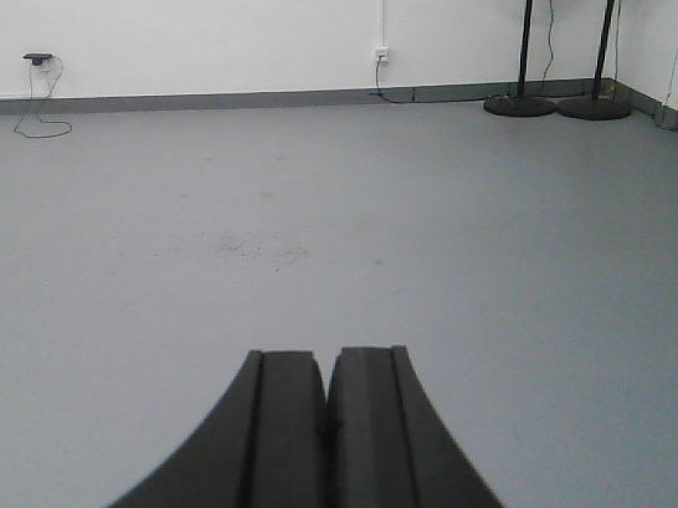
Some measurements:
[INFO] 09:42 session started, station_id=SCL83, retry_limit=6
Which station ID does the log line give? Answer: SCL83
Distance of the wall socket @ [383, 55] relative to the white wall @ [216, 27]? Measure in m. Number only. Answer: 0.98
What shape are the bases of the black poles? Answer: They are flat and round, like discs.
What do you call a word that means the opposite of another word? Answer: A word that means the opposite of another is called an antonym.
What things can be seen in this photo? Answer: There are two dark gripper fingers, a grey floor, white walls with a grey skirting strip, cables, a small white box on the wall, a small dark device at the left, and two black poles on bases.
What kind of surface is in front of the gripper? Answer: A smooth, mostly bare grey floor
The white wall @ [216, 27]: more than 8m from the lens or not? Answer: No
